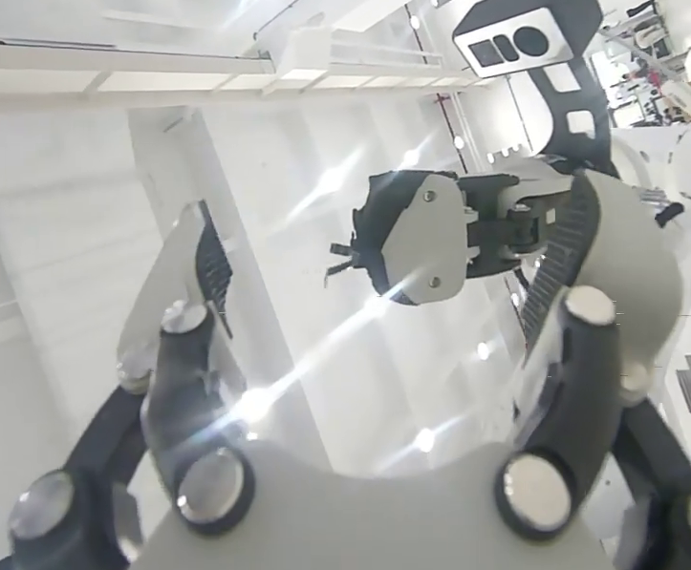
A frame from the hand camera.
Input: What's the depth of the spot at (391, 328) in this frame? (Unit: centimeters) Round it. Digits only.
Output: 616
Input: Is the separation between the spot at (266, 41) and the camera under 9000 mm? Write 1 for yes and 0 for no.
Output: 1
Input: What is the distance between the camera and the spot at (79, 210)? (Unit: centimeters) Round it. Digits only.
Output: 418
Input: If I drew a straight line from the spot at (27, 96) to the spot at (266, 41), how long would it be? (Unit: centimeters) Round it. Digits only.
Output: 303
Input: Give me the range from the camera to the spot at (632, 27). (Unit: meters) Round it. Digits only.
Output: 5.07
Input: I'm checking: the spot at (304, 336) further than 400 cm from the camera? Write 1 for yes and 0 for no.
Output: 1
